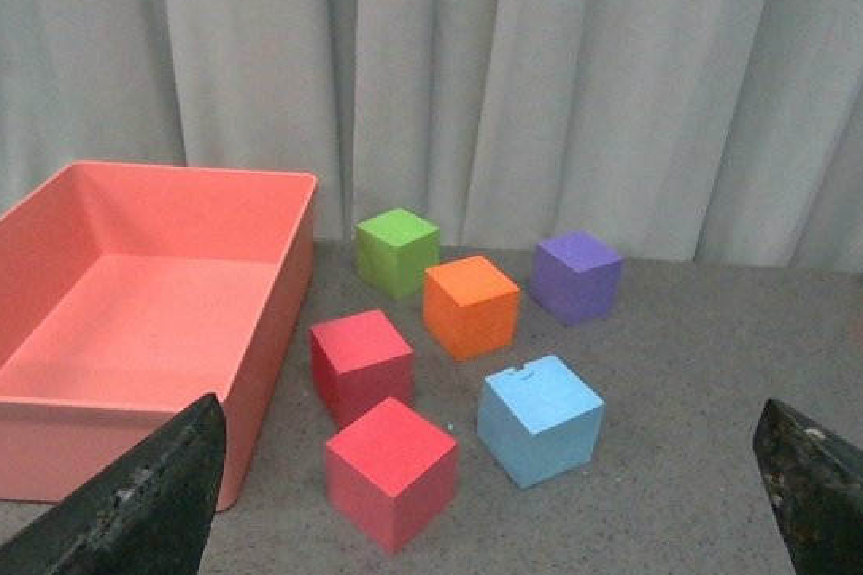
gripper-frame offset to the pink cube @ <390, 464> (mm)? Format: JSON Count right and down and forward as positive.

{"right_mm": -30, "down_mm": 202, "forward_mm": 201}

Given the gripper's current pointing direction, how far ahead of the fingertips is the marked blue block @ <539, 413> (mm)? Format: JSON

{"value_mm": 249}

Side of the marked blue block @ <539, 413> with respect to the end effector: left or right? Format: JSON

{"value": "right"}

